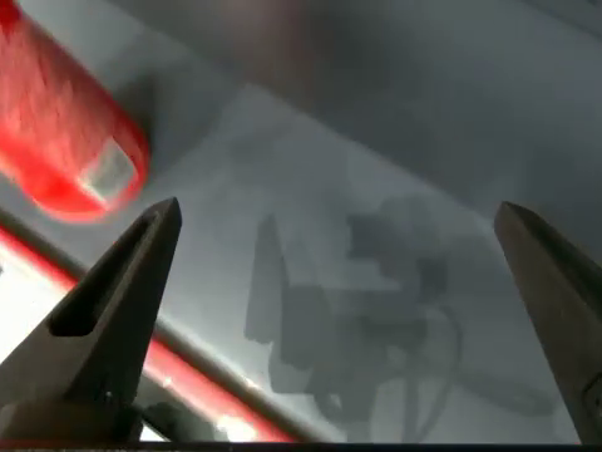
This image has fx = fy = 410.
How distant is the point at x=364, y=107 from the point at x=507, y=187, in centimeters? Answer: Approximately 10.1 centimeters
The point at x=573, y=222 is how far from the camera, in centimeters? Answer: Approximately 23.8 centimeters
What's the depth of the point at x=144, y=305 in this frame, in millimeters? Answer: Approximately 98 millimeters
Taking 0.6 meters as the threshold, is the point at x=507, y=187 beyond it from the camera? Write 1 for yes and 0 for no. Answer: 0
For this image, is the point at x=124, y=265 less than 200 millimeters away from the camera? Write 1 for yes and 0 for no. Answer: 1
